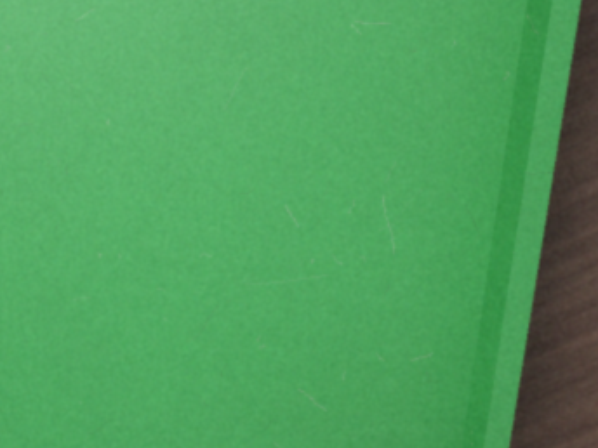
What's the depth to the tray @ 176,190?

22.4 cm

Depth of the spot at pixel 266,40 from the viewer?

21.5 cm

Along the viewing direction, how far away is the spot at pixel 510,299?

20.3 cm

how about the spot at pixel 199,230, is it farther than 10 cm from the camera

yes

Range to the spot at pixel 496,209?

22.3 cm

